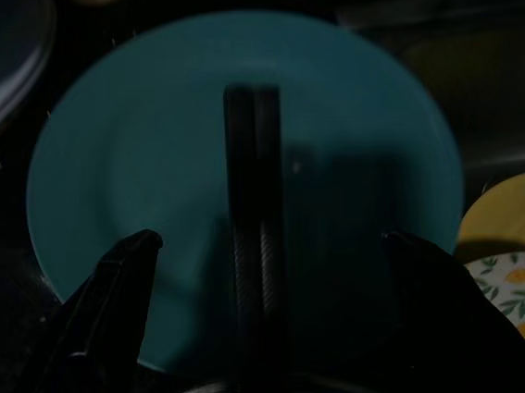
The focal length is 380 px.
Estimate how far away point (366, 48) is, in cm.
21.6
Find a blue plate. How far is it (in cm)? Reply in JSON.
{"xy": [169, 148], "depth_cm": 20.8}
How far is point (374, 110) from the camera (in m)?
0.21
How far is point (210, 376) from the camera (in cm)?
14.5
